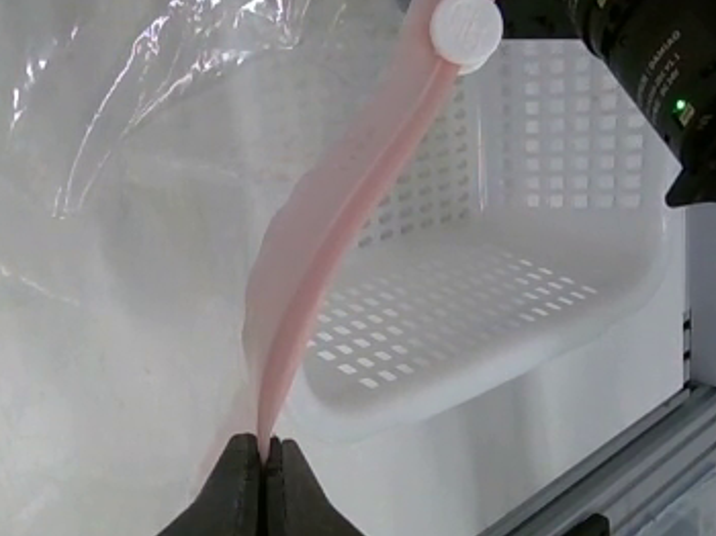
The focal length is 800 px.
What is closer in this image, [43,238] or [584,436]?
[43,238]

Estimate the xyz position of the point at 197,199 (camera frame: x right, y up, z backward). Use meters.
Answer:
(-0.074, 0.031, -0.367)

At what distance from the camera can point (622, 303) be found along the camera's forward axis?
0.423m

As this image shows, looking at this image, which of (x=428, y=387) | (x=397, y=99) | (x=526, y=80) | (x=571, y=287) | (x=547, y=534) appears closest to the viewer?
(x=397, y=99)

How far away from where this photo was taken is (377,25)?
0.425 m

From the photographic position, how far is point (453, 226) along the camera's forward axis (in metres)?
0.476

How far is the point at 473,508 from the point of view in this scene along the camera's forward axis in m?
0.536

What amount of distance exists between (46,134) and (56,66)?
0.088ft

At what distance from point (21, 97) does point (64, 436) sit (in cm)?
14.4

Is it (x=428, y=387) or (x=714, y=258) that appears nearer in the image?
(x=428, y=387)

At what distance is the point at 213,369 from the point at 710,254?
0.520 metres

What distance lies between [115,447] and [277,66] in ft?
0.637

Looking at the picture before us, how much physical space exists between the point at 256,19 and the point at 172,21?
1.71 inches

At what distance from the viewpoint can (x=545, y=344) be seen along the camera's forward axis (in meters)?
0.384

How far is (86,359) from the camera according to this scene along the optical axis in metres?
0.341

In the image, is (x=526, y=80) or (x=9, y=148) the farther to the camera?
(x=526, y=80)

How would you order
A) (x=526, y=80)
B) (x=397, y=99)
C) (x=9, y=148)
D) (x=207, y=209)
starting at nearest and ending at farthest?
(x=397, y=99), (x=9, y=148), (x=207, y=209), (x=526, y=80)

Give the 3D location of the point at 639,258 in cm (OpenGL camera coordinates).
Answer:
(14.6, 0.4, -43.6)

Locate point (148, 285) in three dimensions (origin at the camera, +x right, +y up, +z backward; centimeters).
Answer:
(-9.5, -0.8, -35.6)

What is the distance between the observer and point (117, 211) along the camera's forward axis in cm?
34.2

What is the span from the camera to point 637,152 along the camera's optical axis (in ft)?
1.432

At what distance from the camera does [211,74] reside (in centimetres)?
36.4

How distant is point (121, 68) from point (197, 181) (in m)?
0.059
